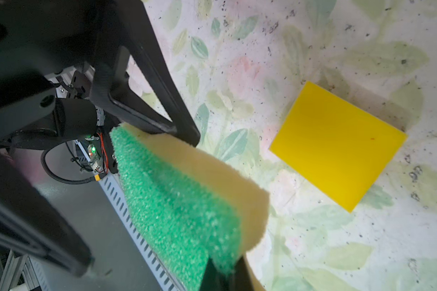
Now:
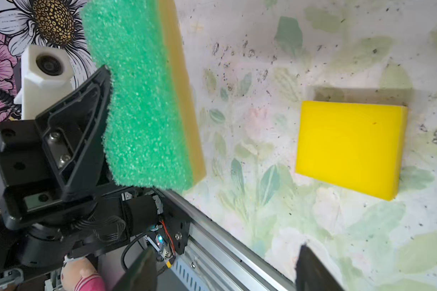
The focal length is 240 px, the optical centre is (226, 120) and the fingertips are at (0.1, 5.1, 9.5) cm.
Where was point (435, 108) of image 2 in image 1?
[428, 146]
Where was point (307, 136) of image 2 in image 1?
[294, 118]
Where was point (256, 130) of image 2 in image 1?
[239, 85]
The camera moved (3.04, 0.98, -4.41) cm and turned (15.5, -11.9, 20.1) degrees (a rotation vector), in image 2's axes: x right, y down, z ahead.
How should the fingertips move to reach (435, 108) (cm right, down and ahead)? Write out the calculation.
Same point in image 1: (428, 146)
Lens distortion: small
Corrected for the turn = (428, 146) rotated by (-15.5, 11.9, -20.1) degrees = (549, 125)
Shift in x = 549 - 435 = 114 px
Pixels from centre = 549 - 226 = 323 px
Depth = (focal length × move right - pixels from centre × move ahead) / shift = (240 × 3.04 - 323 × (-4.41)) / 114 = (729.6 - (-1424.43)) / 114 = 2154.03 / 114 = 18.9 cm
Right of the camera ≈ 16.5 cm
Down from the camera ≈ -0.8 cm
Offset = (right, down, depth) - fingertips = (16.5, -0.8, 18.9) - (0.1, 5.1, 9.5) = (16.4, -5.9, 9.4) cm
Would closing now pinch that exact spot? no
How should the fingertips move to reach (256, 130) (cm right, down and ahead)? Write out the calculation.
Same point in image 1: (239, 85)
Lens distortion: small
Corrected for the turn = (239, 85) rotated by (-15.5, 11.9, -20.1) degrees = (288, 138)
Shift in x = 288 - 256 = 32 px
Pixels from centre = 288 - 226 = 62 px
Depth = (focal length × move right - pixels from centre × move ahead) / shift = (240 × 3.04 - 62 × (-4.41)) / 32 = (729.6 - (-273.42)) / 32 = 1003.02 / 32 = 31.3 cm
Right of the camera = (x - centre x) × depth / focal length = (256 - 226) × 31.3 / 240 = 3.9 cm
Down from the camera = (y - centre y) × depth / focal length = (130 - 120) × 31.3 / 240 = 1.3 cm
Offset = (right, down, depth) - fingertips = (3.9, 1.3, 31.3) - (0.1, 5.1, 9.5) = (3.8, -3.8, 21.8) cm
Would closing now pinch that exact spot? no
